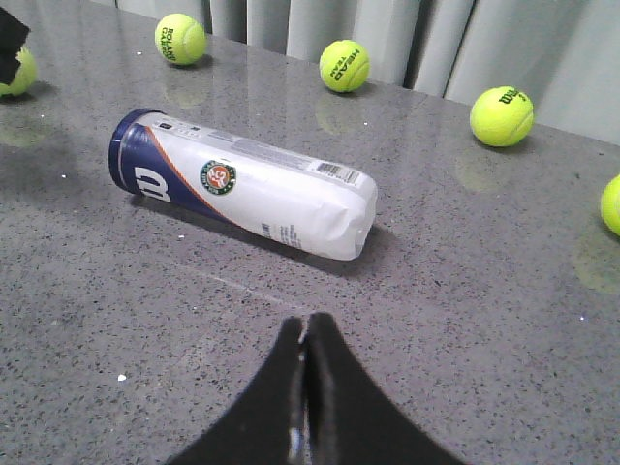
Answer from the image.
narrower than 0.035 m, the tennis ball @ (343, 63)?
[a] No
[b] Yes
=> a
